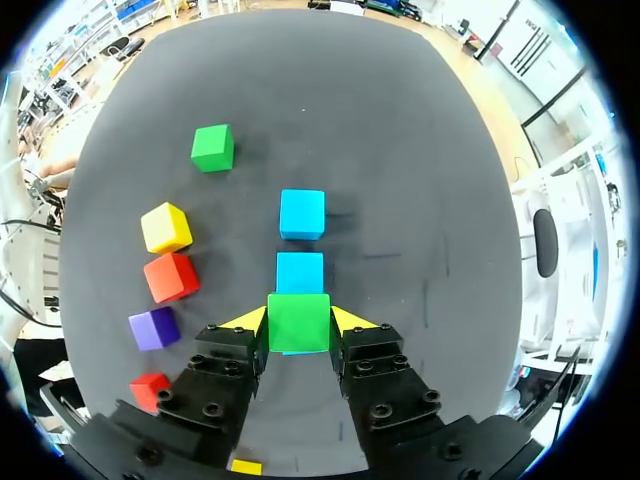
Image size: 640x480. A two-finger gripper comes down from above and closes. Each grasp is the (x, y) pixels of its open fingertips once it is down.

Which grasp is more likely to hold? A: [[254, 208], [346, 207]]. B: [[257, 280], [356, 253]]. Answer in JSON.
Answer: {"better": "A", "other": "misses"}

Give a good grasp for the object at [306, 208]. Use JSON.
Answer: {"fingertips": [[267, 219], [333, 221]]}

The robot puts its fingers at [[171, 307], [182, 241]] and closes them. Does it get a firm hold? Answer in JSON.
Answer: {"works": false, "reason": "blocked"}

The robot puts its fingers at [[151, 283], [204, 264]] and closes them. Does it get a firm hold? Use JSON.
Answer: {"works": true}

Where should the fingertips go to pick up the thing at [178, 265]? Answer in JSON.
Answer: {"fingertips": [[149, 288], [206, 257]]}

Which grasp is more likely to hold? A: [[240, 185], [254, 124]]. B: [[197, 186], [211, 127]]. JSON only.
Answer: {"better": "B", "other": "misses"}

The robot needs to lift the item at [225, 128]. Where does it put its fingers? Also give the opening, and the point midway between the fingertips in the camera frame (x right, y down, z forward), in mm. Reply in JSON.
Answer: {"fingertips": [[182, 161], [255, 141]], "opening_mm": 74, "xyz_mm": [-81, -75, 170]}

